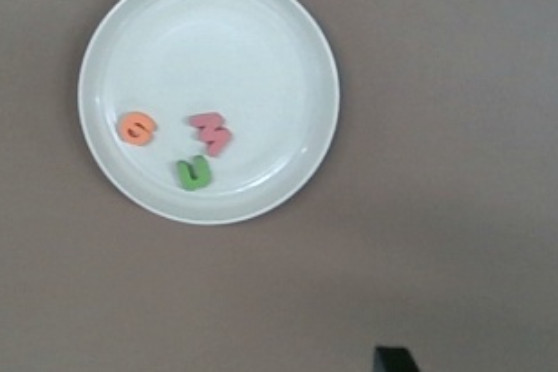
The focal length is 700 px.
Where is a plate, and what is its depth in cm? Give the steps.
Position in the image: (204, 40)
Opposite edges: (78, 95), (338, 95)
Apparent size = 338 - 78 = 260 px
Real size ≈ 19.9 cm
Depth = focal length · real size / apparent size = 700 · 19.9 / 260 = 53.6 cm
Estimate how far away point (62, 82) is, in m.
0.558
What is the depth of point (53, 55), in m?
0.555
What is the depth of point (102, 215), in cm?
57.4
